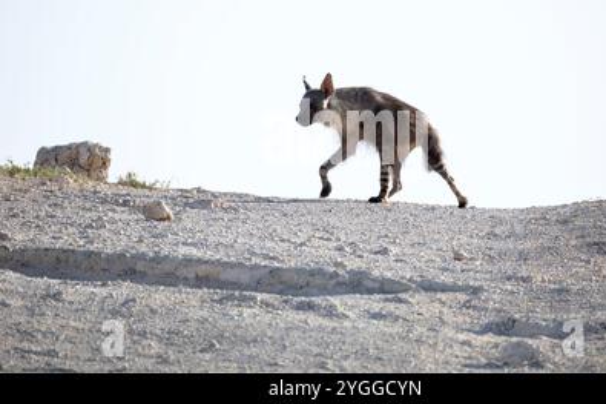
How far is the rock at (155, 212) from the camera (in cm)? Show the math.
Edges: (141, 211), (172, 211)
Physical span ≈ 30.4 cm
Span in the image = 172 - 141 = 31 px
Focal length ≈ 1170 px
Depth = focal length × physical span / span in the image = 1170 × 30.4 / 31 = 1147.4 cm
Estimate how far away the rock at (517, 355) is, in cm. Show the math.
Edges: (499, 354), (540, 353)
Physical span ≈ 24.6 cm
Span in the image = √((540 - 499)² + (354 - 353)²) = 41 px
Depth = focal length × physical span / span in the image = 1170 × 24.6 / 41 = 702.0 cm
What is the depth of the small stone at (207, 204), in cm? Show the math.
Edges: (187, 205), (223, 203)
Physical span ≈ 40.7 cm
Span in the image = √((223 - 187)² + (205 - 203)²) = 36 px
Depth = focal length × physical span / span in the image = 1170 × 40.7 / 36 = 1322.8 cm
